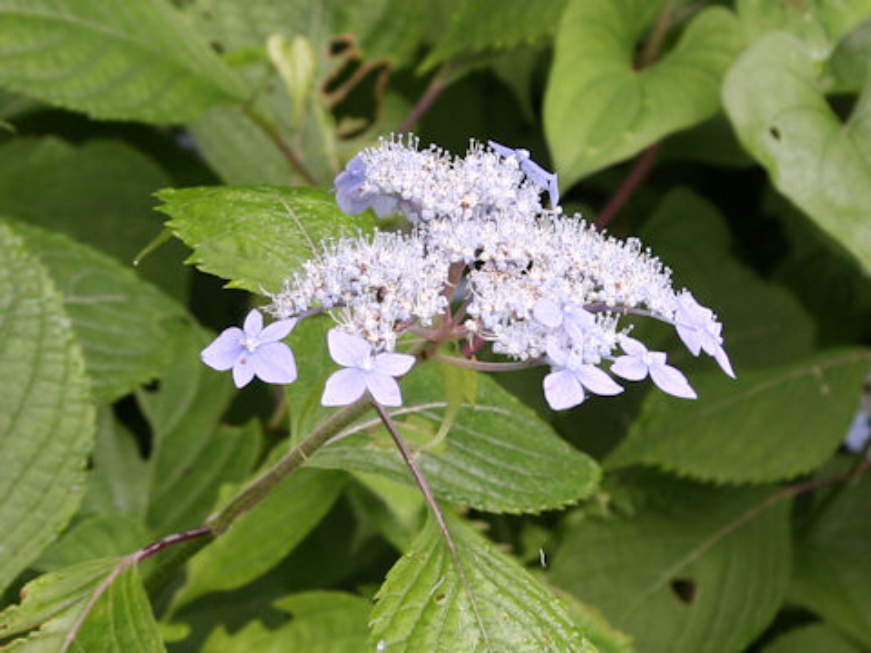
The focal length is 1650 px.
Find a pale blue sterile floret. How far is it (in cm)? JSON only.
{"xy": [253, 350], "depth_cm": 38.7}
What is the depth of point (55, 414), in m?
0.485
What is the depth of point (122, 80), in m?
0.600
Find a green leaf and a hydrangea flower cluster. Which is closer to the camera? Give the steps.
Green leaf: pixel (470, 448), depth ≈ 48.2 cm
Hydrangea flower cluster: pixel (479, 282), depth ≈ 39.8 cm
Depths: 39.8 < 48.2
Closer to the camera: hydrangea flower cluster
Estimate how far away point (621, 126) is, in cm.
60.4
